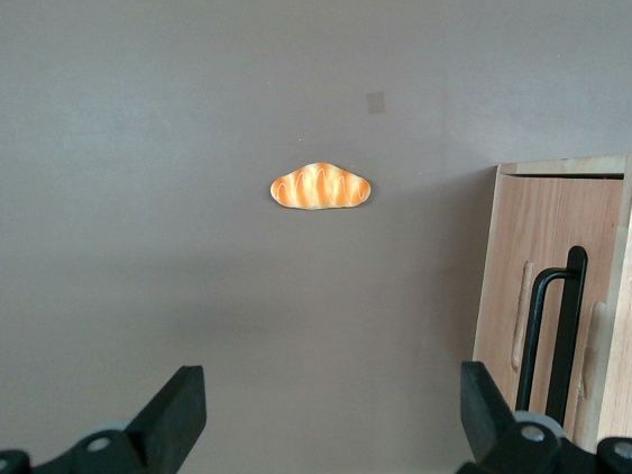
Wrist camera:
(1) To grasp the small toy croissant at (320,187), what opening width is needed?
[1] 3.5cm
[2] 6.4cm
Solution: [2] 6.4cm
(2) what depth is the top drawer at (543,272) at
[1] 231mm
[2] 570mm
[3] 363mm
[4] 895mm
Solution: [3] 363mm
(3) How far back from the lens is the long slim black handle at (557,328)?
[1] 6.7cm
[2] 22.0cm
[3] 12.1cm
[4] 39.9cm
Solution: [4] 39.9cm
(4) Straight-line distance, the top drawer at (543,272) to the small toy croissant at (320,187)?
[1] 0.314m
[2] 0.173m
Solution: [1] 0.314m
